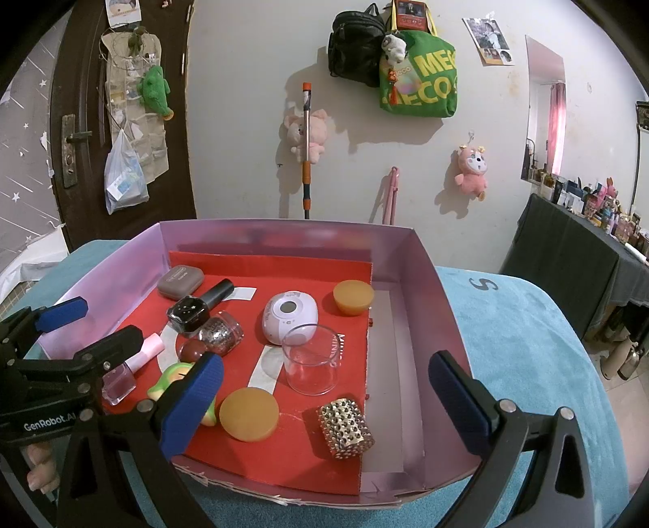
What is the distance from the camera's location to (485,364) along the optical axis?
17.6 centimetres

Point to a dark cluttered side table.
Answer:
[576, 252]

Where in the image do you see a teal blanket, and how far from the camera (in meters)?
(507,325), 0.215 meters

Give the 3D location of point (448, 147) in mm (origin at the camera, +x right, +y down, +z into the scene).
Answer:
(557, -612, 911)

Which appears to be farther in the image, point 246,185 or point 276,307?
point 246,185

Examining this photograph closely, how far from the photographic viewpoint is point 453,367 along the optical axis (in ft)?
0.284

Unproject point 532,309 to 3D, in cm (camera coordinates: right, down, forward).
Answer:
(26.3, 3.5, 23.4)

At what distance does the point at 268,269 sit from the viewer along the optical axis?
26.8 cm

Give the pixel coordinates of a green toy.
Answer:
(175,378)

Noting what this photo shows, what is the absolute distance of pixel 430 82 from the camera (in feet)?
2.093

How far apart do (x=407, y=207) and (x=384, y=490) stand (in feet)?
3.831

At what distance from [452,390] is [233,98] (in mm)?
1330

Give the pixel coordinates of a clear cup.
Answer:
[310,362]

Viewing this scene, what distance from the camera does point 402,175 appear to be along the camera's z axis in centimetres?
102.7

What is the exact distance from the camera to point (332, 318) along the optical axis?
0.733ft

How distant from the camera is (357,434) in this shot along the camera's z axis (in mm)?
114

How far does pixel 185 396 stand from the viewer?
0.072 metres

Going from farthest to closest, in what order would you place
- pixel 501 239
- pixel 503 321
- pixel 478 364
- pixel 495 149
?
pixel 501 239 → pixel 495 149 → pixel 503 321 → pixel 478 364

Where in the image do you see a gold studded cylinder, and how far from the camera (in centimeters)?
(345, 423), 12.0 centimeters

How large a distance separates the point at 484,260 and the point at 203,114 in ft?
5.594

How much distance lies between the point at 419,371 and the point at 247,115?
1240mm

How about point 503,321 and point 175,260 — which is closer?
point 503,321
